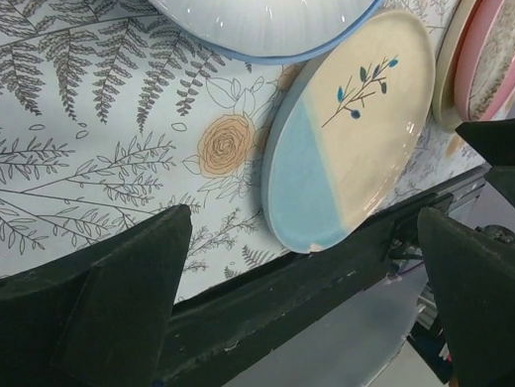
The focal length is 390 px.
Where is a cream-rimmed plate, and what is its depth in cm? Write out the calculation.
Pixel: (351, 117)
Edges: (280, 240), (414, 16)
Size in pixels = sqrt((414 - 280)**2 + (240 - 16)**2) = 261 px
Actual size ~ 19.6 cm
Depth = focal length * actual size / size in pixels = 390 * 19.6 / 261 = 29.3 cm
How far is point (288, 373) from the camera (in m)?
0.48
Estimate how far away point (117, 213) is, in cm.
19.4
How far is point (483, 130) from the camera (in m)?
0.39
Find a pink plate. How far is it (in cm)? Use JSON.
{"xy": [507, 26], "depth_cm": 43.1}
